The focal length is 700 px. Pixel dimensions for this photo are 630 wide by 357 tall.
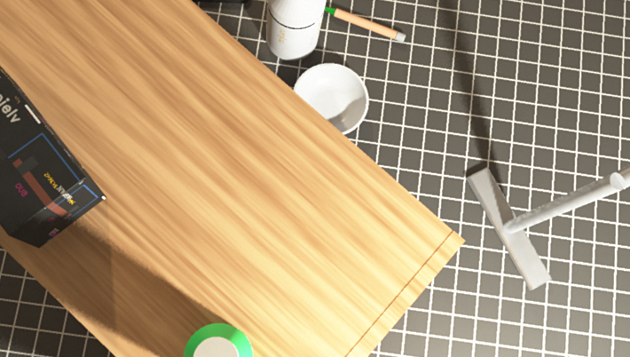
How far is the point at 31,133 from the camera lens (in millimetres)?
521

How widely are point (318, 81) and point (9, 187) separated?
18.99 inches

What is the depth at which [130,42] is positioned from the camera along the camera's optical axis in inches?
24.58

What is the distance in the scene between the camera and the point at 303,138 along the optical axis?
0.619 metres

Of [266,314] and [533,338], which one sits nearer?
[266,314]

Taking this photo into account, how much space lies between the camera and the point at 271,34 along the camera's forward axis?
877mm

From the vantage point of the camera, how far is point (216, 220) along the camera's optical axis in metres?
0.596

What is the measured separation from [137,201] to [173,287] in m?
0.079

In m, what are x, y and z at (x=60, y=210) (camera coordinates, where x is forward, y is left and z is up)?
(0.539, 0.196, -0.025)

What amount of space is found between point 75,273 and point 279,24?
0.397 metres

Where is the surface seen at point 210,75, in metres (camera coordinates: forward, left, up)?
(0.624, 0.093, 0.091)

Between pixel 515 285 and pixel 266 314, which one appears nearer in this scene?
pixel 266 314

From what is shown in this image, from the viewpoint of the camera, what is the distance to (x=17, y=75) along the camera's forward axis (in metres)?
0.609

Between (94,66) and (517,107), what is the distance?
1.852 feet

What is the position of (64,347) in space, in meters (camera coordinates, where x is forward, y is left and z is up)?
(0.824, 0.295, -0.199)

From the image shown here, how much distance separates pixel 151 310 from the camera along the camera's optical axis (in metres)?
0.575

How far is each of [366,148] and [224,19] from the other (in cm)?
25.4

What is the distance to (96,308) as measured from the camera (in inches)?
22.51

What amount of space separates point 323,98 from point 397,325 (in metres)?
0.302

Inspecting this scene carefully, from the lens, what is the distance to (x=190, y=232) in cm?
59.2
